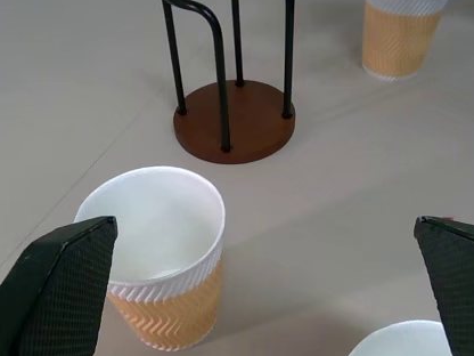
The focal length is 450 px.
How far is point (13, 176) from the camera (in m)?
0.376
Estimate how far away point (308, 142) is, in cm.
36.6
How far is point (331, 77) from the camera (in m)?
0.422
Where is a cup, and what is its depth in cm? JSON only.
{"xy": [164, 286], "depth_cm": 19.3}
